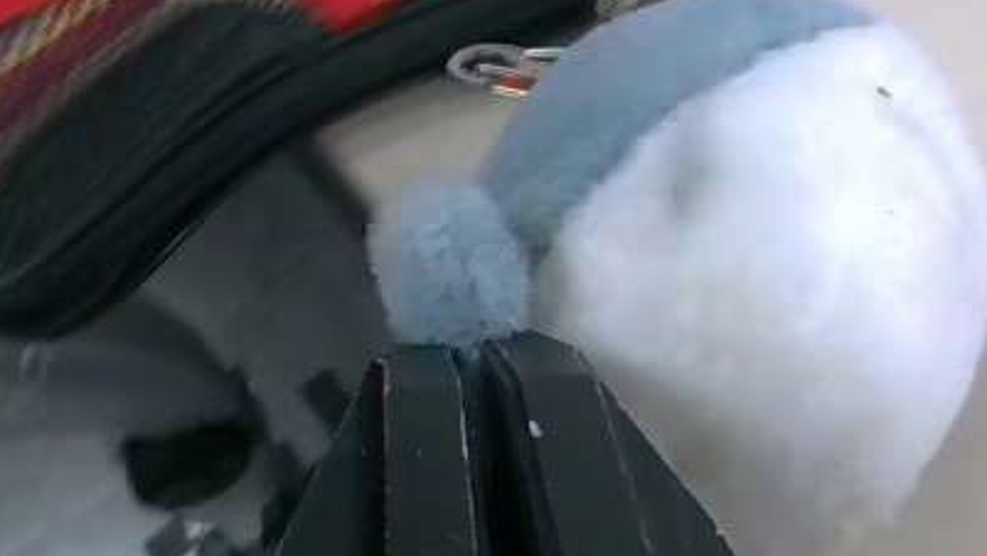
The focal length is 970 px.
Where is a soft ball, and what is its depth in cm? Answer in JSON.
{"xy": [754, 264], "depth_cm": 9.7}
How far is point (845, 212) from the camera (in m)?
0.098
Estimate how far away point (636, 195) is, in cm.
10.4
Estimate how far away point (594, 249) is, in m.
0.103
